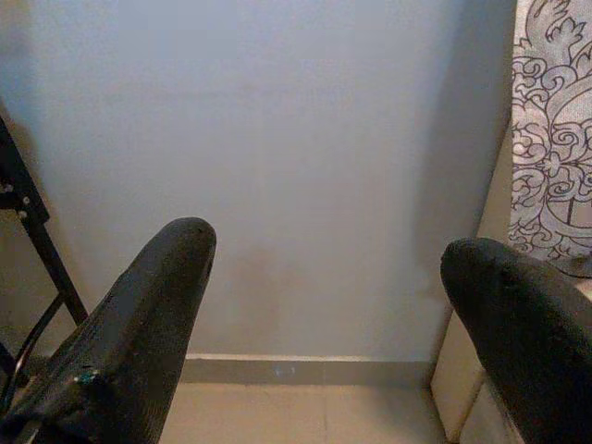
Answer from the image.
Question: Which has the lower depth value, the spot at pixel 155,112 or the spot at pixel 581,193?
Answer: the spot at pixel 581,193

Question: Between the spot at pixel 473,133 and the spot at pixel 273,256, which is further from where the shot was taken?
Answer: the spot at pixel 273,256

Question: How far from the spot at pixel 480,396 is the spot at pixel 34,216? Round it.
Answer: approx. 77 cm

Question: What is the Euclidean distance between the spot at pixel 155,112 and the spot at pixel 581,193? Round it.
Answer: approx. 51 cm

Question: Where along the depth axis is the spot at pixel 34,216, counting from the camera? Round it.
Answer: approx. 59 cm

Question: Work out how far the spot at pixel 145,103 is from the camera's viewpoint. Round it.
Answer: approx. 52 cm

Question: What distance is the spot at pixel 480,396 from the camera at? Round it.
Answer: approx. 60 cm

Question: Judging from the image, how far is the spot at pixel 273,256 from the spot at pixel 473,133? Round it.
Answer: approx. 37 cm

